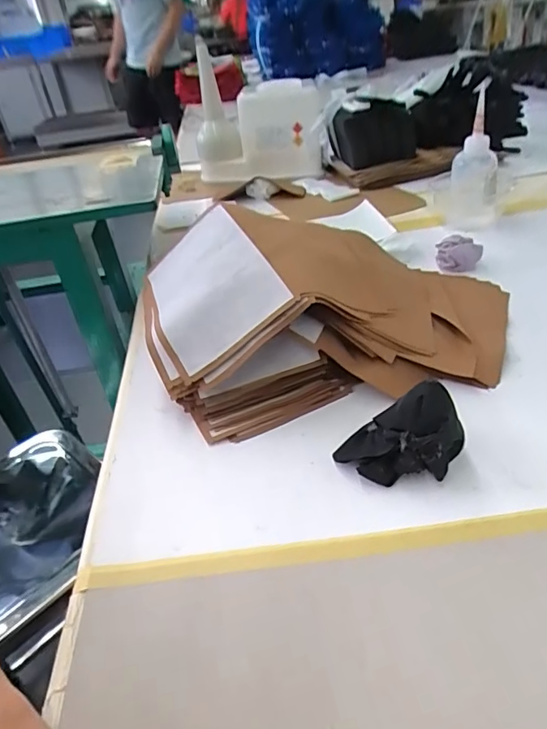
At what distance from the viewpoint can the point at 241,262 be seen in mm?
451

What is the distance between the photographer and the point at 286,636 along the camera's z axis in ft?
0.955

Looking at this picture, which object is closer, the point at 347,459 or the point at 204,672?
the point at 204,672

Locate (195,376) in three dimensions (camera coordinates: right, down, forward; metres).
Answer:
(-0.066, 0.010, 0.425)

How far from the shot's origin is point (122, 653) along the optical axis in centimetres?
28.9

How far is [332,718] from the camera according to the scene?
10.18 inches

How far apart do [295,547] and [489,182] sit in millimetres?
571

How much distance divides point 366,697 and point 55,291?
0.980 m

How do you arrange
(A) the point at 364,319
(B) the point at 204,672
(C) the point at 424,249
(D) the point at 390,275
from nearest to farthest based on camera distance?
(B) the point at 204,672 < (A) the point at 364,319 < (D) the point at 390,275 < (C) the point at 424,249

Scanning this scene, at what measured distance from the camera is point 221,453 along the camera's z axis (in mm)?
417

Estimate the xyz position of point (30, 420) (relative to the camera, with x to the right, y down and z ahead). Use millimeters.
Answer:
(-596, 138, 1234)

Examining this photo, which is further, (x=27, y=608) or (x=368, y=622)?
(x=27, y=608)

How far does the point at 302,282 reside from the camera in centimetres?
43.7

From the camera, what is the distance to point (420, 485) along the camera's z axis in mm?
367

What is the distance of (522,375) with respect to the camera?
458mm

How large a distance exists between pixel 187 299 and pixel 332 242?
17.8cm

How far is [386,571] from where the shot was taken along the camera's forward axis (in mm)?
314

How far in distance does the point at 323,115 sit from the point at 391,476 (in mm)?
748

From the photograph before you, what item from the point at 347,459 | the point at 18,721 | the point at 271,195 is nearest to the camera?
the point at 18,721

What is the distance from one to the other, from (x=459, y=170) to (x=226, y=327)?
0.472 meters

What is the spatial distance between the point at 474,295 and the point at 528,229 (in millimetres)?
205

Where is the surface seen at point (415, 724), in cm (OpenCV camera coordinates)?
(7.1, 17.8, 24.9)

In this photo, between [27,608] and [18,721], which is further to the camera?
[27,608]
